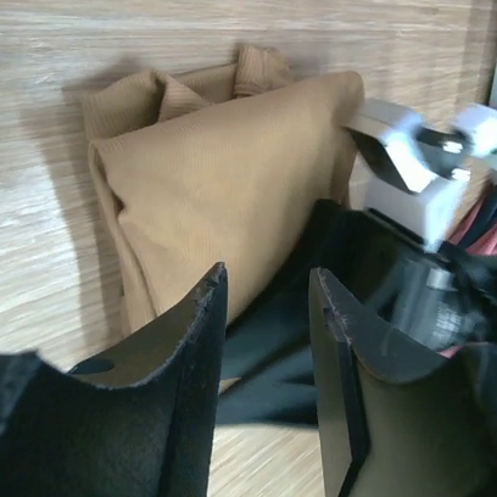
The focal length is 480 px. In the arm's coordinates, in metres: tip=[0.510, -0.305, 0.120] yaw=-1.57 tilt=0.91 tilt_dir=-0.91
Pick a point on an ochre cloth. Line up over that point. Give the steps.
Ochre cloth: pixel (213, 161)
Going straight down, the gripper lands at: (147, 213)
Gap right in the picture ≈ 0.030 m
Gap up in the picture ≈ 0.017 m
Picture right, in the arm's axes = (cos(yaw), sin(yaw)) = (cos(-1.57), sin(-1.57)) = (0.001, -1.000)
Picture up, in the arm's axes = (-sin(yaw), cos(yaw)) = (1.000, 0.001)
Move = gap right · picture right + gap up · picture up = 0.030 · (0.001, -1.000) + 0.017 · (1.000, 0.001) = (0.017, -0.030) m
Goal = tip + move = (0.510, -0.305) + (0.017, -0.030) = (0.527, -0.335) m
Distance to move = √(0.017² + (-0.030)²) = 0.034 m
Lined up before moving (within 0.02 m)? 0.034 ≥ 0.02, so no
